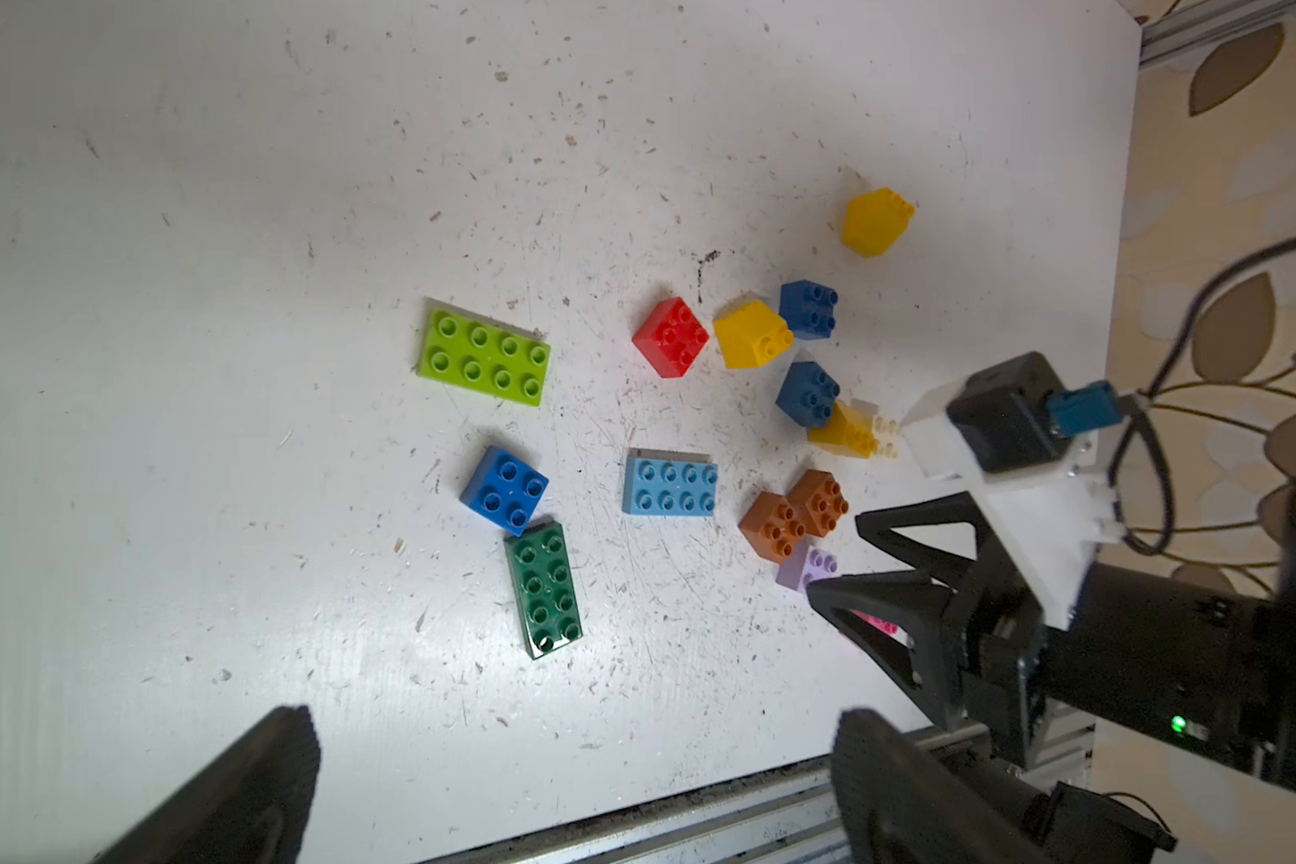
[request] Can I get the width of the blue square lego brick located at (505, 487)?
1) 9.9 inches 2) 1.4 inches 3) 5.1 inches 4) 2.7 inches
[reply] 2)
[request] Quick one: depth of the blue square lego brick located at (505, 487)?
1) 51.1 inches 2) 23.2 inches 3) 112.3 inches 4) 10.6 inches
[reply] 4)
